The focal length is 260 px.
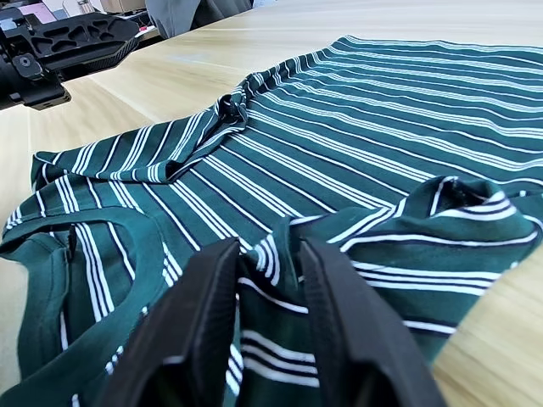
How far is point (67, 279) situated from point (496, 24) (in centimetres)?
49.1

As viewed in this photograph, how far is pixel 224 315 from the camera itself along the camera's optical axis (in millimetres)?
78

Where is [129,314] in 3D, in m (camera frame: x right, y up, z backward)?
(-0.072, -0.048, -0.130)

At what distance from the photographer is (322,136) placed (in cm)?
21.1

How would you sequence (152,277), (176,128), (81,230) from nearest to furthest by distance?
(152,277) < (81,230) < (176,128)

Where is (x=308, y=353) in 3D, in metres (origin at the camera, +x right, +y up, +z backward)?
(0.014, -0.049, -0.094)

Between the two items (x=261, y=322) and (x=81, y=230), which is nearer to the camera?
(x=261, y=322)

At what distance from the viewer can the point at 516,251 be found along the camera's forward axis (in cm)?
10.9

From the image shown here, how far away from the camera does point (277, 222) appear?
0.155 meters

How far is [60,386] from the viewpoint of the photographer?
0.109 meters

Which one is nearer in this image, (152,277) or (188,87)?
(152,277)

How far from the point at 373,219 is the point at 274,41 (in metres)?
0.462

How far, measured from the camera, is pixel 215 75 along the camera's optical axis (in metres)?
0.400

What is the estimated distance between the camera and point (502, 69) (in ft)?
0.720

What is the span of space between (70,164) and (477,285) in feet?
0.988

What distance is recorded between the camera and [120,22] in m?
0.203

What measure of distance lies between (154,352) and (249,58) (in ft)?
1.550

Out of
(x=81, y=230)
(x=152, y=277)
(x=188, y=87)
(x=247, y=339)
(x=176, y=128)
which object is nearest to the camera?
(x=247, y=339)

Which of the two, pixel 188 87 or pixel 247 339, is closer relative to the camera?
pixel 247 339

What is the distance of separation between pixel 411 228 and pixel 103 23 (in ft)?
0.843

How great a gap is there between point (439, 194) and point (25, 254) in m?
0.271

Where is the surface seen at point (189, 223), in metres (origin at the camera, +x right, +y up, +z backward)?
(-0.055, -0.003, -0.172)

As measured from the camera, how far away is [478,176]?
145mm
